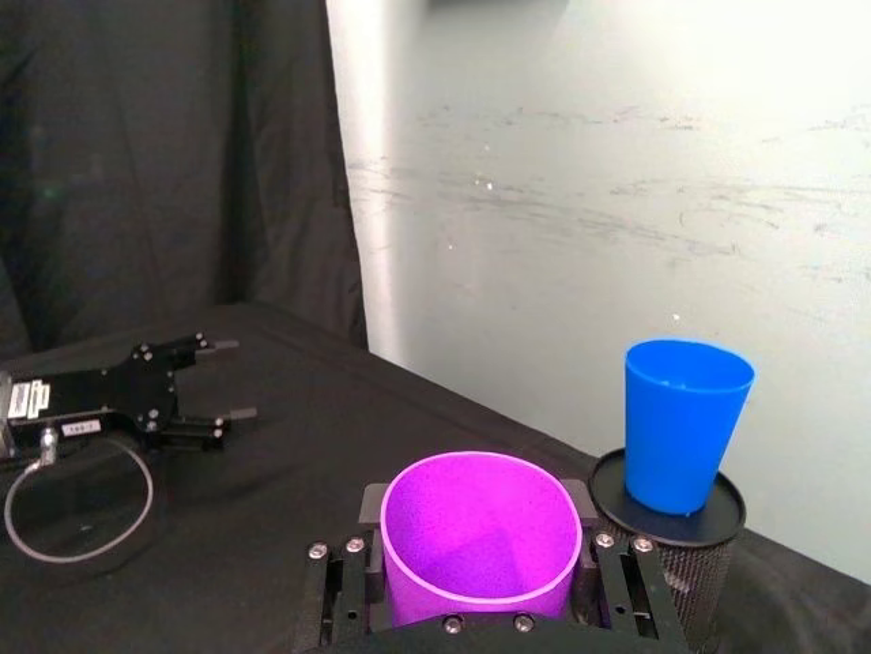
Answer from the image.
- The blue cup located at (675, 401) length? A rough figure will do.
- 96 mm.
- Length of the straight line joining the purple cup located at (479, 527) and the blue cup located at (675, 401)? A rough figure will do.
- 141 mm.
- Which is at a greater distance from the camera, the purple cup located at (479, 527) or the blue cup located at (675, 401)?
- The blue cup.
